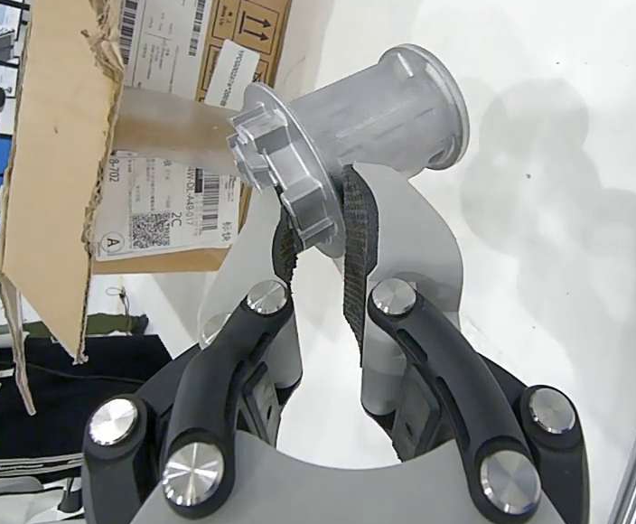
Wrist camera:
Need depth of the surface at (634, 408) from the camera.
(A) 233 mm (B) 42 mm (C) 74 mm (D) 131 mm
D
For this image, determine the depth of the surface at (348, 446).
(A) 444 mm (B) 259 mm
B
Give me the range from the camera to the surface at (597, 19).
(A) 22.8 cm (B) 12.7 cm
B
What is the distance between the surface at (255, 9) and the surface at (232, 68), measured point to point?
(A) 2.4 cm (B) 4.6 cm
B
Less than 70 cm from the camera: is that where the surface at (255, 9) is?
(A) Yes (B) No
A
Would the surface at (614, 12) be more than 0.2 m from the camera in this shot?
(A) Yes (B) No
B
